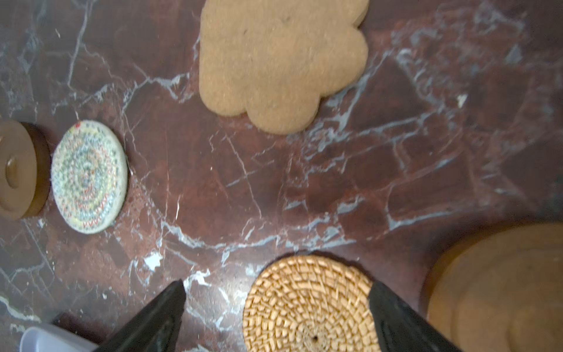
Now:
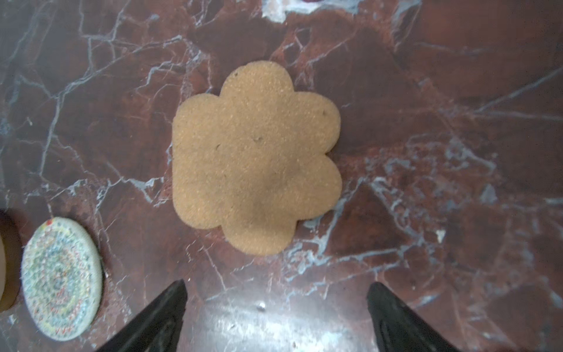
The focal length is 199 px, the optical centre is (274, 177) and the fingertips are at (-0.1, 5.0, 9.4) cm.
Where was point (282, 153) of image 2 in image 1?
[310, 30]
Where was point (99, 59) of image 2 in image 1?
out of view
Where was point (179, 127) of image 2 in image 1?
[207, 17]
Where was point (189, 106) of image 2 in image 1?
out of view
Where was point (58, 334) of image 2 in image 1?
[86, 227]
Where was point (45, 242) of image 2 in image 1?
[73, 144]
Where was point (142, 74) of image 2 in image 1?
out of view
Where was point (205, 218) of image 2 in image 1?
[231, 103]
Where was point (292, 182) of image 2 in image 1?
[318, 57]
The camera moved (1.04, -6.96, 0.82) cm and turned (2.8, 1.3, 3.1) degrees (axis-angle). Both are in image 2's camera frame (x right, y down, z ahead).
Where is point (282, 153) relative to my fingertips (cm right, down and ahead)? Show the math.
Match in image 1: (310, 30)
Lens distortion: small
With the camera's turn undone = (310, 30) rotated by (-2.8, -1.3, -3.1) degrees = (297, 43)
Parallax in y = 43 - 153 = -110 px
Pixels from centre = 43 - 177 = -134 px
Depth = (focal length * move down - pixels from centre * move ahead) / parallax = (199 * (-6.96) - (-134) * 0.82) / (-110) = (-1385.04 - (-109.88)) / (-110) = -1275.16 / (-110) = 11.6 cm
Right of the camera = (x - centre x) * depth / focal length = (282 - 274) * 11.6 / 199 = 0.5 cm
Down from the camera = (y - centre y) * depth / focal length = (153 - 177) * 11.6 / 199 = -1.4 cm
Offset = (right, down, depth) - fingertips = (0.5, -1.4, 11.6) - (-0.1, 5.0, 9.4) = (0.6, -6.4, 2.2) cm
If I closed now, would that point be between the fingertips? no
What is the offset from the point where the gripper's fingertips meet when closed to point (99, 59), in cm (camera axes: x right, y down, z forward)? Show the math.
Match in image 1: out of view, so can't triangulate
Estimated depth ~ 18.3 cm
Right of the camera ~ -16.1 cm
Down from the camera ~ -10.2 cm
Offset = (right, down, depth) - fingertips = (-16.1, -10.2, 18.3) - (-0.1, 5.0, 9.4) = (-16.0, -15.2, 8.9) cm
If I closed now, would that point be between the fingertips? no
